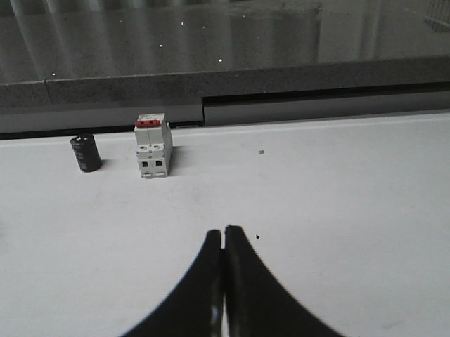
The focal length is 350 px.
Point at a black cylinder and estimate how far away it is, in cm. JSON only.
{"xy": [83, 143], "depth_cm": 46.2}
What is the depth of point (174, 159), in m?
0.499
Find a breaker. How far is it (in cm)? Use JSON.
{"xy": [152, 130], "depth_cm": 44.0}
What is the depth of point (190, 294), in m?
0.075
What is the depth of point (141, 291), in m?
0.313
